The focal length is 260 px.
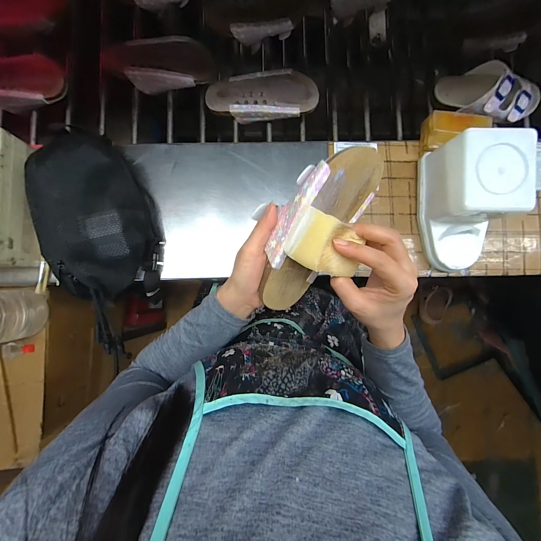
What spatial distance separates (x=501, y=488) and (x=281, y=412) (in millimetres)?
1710

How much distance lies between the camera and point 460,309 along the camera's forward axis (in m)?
1.209

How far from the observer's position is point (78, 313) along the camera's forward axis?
568 mm

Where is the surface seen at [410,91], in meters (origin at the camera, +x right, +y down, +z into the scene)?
(0.431, -0.549, 0.794)

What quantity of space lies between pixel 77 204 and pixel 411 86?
3.087 ft

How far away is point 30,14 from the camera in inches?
20.93

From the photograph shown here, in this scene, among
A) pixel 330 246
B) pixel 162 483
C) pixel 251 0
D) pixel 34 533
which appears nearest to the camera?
pixel 34 533

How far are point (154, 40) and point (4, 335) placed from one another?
59.0cm

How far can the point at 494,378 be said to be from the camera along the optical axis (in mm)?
1240

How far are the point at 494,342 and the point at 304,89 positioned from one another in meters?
1.096

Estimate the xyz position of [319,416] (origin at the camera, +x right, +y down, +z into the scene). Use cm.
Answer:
(4.2, 12.3, 21.8)

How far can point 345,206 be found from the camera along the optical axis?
284mm

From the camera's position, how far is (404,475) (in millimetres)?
191

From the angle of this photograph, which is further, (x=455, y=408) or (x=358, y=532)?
(x=455, y=408)

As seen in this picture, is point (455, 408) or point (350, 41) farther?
point (455, 408)

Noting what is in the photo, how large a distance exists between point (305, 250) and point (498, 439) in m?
1.609

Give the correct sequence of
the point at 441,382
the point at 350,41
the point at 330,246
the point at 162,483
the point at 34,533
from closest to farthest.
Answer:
the point at 34,533 < the point at 162,483 < the point at 330,246 < the point at 350,41 < the point at 441,382

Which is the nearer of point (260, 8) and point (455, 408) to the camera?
point (260, 8)

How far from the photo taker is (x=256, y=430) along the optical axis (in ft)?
0.647

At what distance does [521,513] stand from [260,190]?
1.923 meters

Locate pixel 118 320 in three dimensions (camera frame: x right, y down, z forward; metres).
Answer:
(-0.448, 0.148, 0.760)

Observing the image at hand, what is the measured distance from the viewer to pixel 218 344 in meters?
0.334

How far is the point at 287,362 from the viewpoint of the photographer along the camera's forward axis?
254 millimetres
